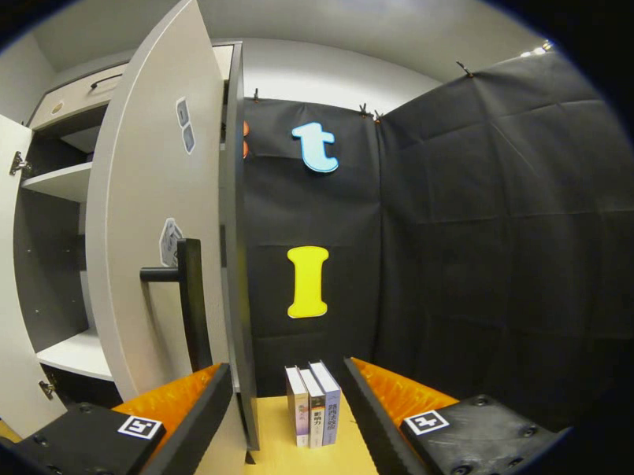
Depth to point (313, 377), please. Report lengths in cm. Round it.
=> 54 centimeters
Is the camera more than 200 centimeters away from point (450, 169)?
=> no
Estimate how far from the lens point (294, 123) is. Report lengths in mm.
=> 1044 millimeters
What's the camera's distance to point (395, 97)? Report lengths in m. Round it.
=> 1.29 meters
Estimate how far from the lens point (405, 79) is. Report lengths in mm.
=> 1398 millimeters
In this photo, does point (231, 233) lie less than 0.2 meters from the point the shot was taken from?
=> no
